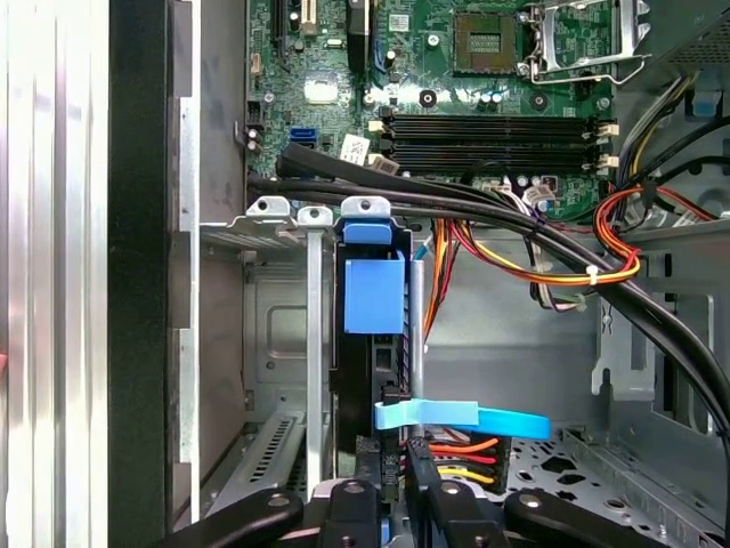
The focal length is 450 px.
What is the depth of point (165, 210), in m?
0.142
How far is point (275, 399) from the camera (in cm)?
31.0
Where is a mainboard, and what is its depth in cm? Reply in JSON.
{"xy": [439, 74], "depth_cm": 29.9}
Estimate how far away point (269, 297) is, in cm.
31.2
